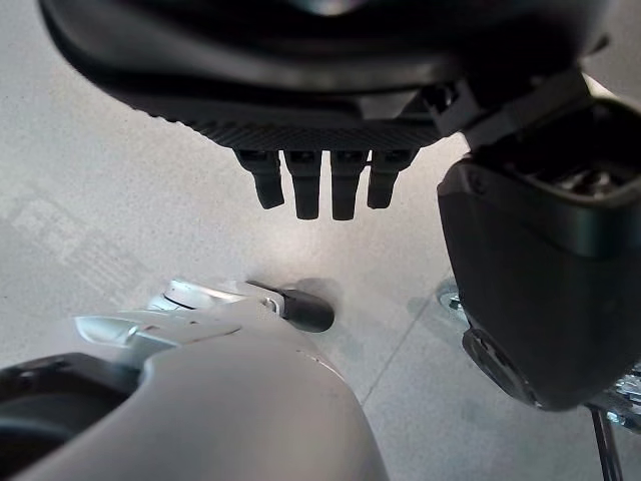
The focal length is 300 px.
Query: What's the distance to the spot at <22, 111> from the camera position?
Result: approx. 57 cm
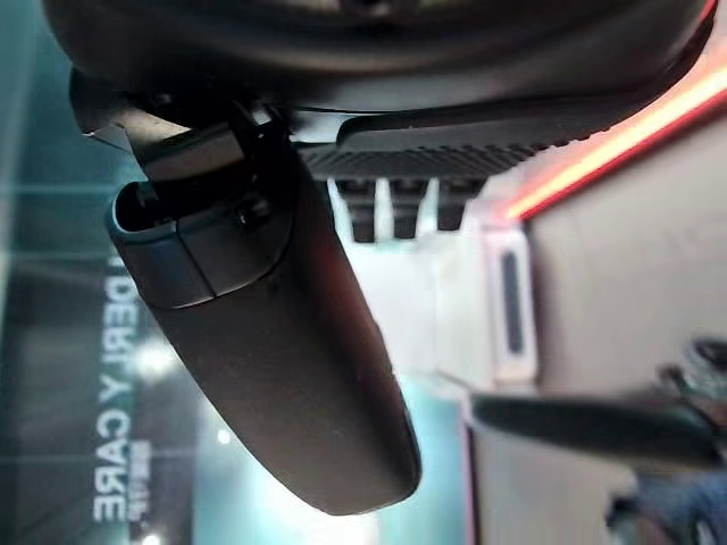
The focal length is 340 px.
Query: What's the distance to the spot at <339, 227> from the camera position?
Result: approx. 14 cm
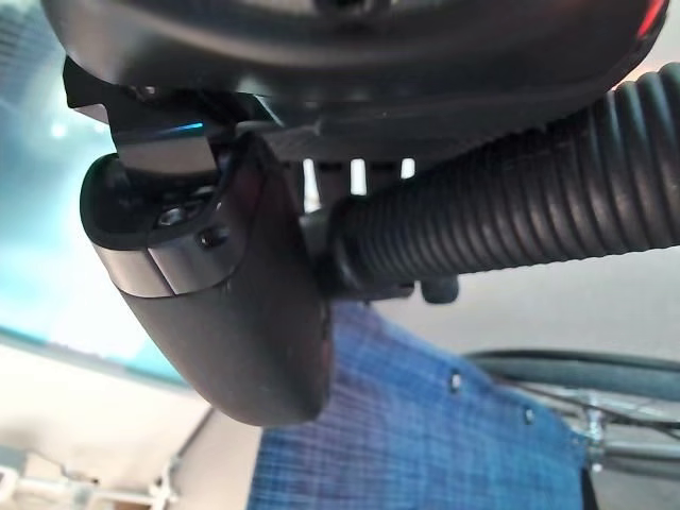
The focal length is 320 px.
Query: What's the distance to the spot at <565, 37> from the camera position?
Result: approx. 4 cm
